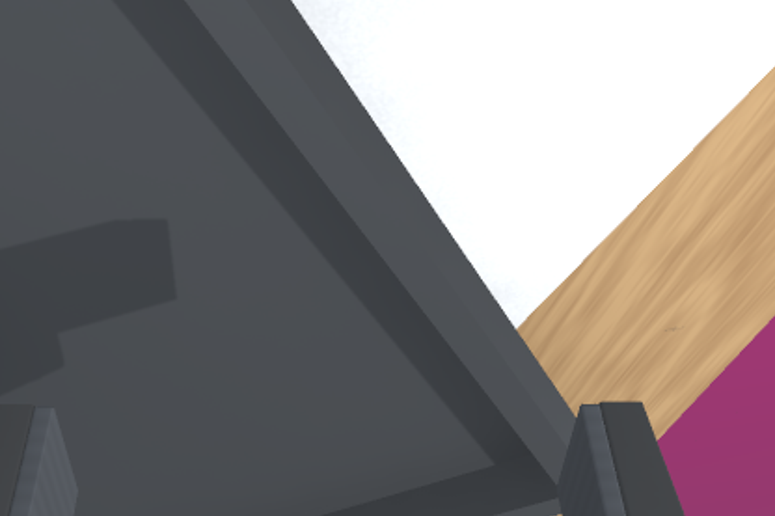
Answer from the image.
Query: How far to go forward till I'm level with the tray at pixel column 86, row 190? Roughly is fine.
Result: Around 5 centimeters.
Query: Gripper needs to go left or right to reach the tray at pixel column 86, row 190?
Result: Left.
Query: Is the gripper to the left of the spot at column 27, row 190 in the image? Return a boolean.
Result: False
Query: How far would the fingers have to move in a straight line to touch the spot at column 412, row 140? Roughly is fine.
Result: Around 6 centimeters.
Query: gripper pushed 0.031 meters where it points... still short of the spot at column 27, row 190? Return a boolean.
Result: True
